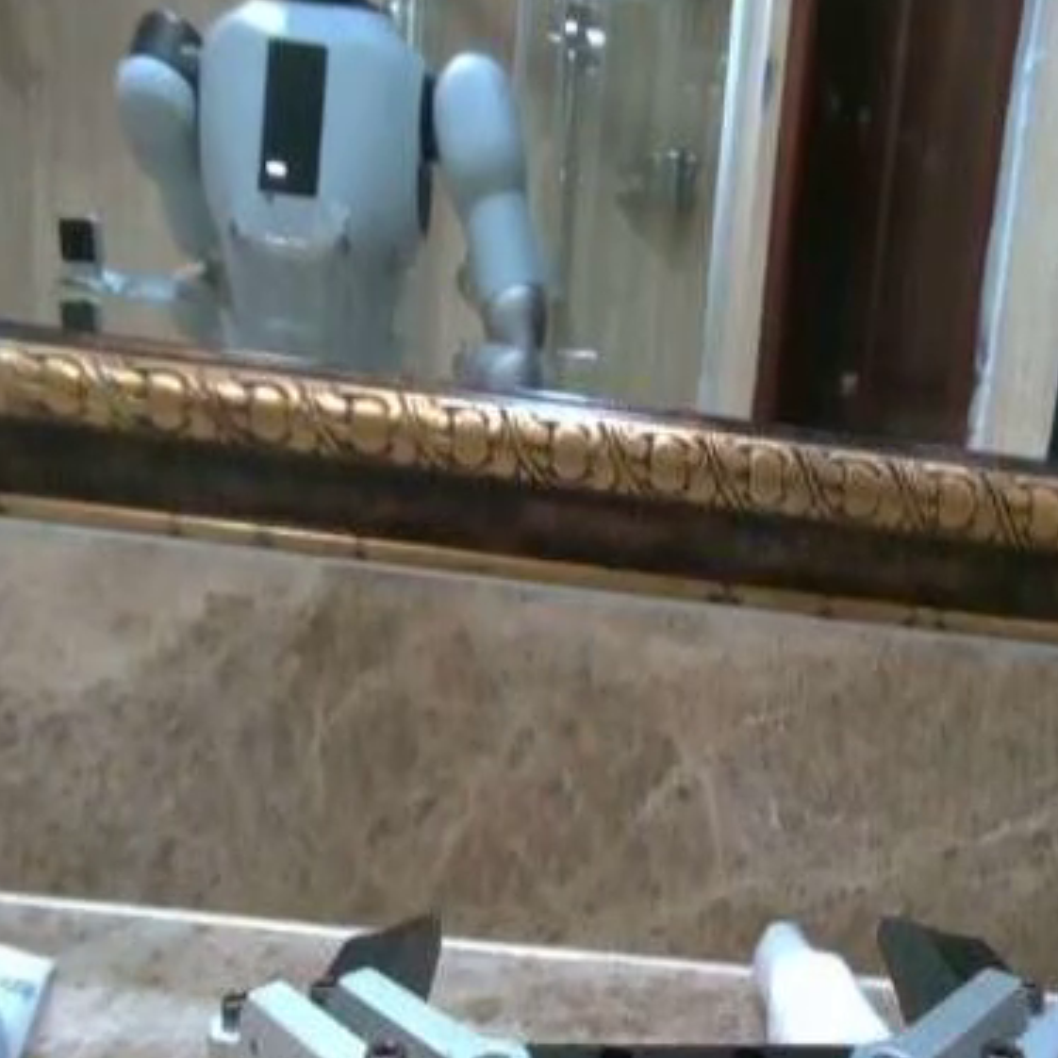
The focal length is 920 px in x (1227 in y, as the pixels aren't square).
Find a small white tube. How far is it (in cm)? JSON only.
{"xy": [816, 1005], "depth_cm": 33.2}
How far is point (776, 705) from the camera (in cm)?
39.7
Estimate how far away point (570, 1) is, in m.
2.16
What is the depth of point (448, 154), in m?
1.18
